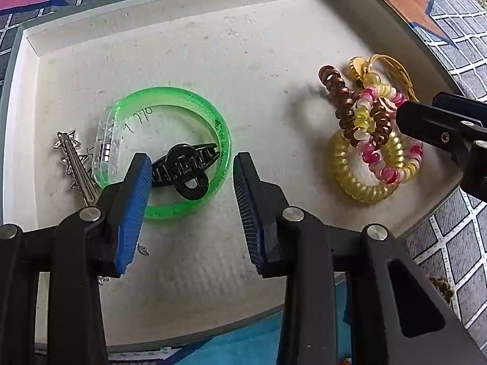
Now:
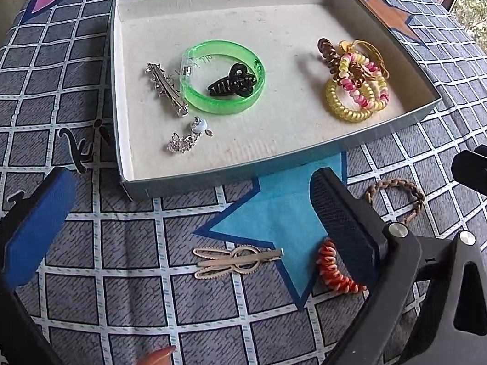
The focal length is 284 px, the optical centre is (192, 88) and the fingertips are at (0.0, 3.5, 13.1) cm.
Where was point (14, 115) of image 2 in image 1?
out of view
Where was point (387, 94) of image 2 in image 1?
[419, 145]
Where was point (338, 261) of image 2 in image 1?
out of view
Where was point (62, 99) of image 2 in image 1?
out of view
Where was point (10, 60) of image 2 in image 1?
out of view
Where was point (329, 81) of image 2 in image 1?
[337, 138]
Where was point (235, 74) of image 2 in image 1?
[176, 160]
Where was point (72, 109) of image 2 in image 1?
out of view
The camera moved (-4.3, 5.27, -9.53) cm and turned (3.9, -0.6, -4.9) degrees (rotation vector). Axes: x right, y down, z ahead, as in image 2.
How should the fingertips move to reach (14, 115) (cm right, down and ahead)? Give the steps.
In image 1: out of view, so can't triangulate
Depth by eye ≈ 22.4 cm
Right of the camera ≈ -16.4 cm
Down from the camera ≈ 2.5 cm
Offset = (right, down, depth) − fingertips = (-16.4, 2.5, 22.4) − (0.0, 3.5, 13.1) = (-16.4, -1.0, 9.3) cm
Would the fingertips close on that exact spot? no
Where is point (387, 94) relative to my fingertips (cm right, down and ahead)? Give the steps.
In image 1: (419, 145)
Lens distortion: too large to triangulate
Depth by eye ≈ 22.7 cm
Right of the camera ≈ 18.7 cm
Down from the camera ≈ 0.6 cm
Offset = (right, down, depth) − fingertips = (18.7, 0.6, 22.7) − (0.0, 3.5, 13.1) = (18.7, -2.9, 9.6) cm
Would the fingertips close on that exact spot? no
